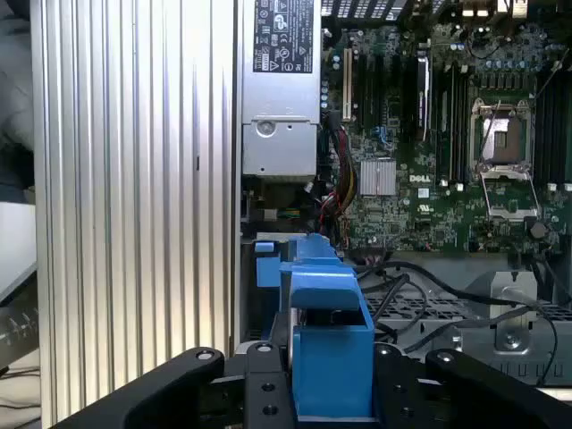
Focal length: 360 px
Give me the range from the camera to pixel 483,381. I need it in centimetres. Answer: 9.2 cm
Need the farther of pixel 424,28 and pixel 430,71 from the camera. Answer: pixel 424,28
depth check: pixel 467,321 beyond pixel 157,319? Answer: nope
